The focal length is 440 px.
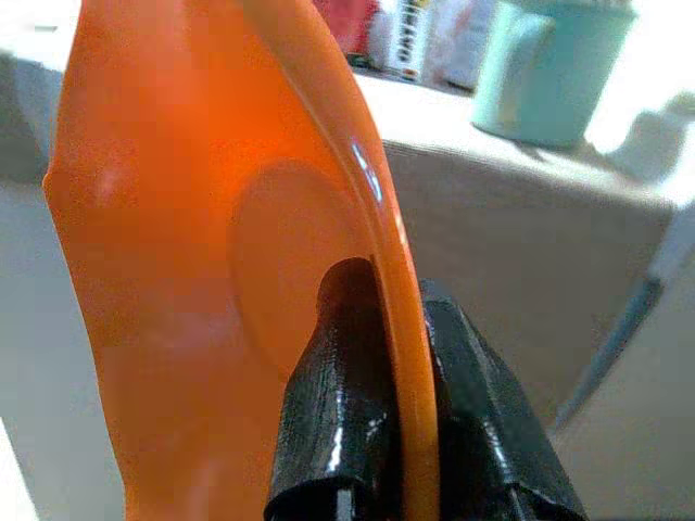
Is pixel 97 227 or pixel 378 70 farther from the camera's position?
pixel 378 70

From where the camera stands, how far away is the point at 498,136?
267 mm

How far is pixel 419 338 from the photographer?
0.195ft

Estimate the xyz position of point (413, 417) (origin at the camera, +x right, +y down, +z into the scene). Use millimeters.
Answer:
(9, 21, 57)

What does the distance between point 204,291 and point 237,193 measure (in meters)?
0.045

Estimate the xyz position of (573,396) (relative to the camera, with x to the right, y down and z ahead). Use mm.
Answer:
(131, 80, 249)

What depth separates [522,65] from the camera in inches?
9.51

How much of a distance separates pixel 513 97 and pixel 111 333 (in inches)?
9.45

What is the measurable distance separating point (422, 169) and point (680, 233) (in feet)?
0.391

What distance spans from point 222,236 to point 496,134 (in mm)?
186

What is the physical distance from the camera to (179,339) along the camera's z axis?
176mm

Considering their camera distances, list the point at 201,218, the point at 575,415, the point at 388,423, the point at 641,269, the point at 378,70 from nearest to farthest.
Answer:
the point at 388,423 < the point at 201,218 < the point at 641,269 < the point at 575,415 < the point at 378,70

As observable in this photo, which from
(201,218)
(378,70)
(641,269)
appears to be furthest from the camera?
(378,70)

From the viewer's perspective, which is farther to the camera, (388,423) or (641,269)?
(641,269)

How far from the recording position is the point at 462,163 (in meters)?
0.212

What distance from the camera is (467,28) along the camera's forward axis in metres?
0.464

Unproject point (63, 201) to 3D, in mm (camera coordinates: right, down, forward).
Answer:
(-109, -21, 169)

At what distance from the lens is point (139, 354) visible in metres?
0.178

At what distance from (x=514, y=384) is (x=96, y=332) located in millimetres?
172

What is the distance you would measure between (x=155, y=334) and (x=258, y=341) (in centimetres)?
4.6

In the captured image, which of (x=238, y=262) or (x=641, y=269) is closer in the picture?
(x=238, y=262)

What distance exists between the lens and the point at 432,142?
219 millimetres

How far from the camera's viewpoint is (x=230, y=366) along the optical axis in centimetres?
16.9
